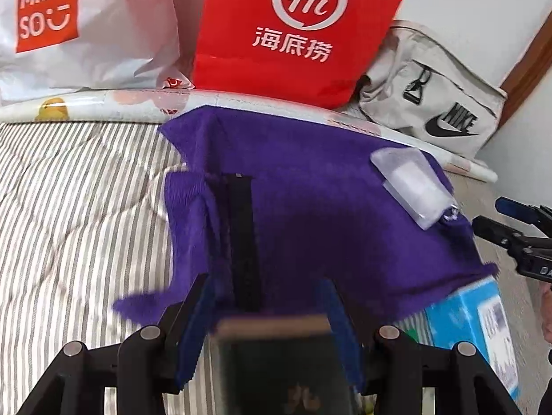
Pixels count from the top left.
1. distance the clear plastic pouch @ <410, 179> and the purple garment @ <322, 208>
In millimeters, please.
127 millimeters.
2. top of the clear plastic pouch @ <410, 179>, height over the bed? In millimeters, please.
42 millimeters.
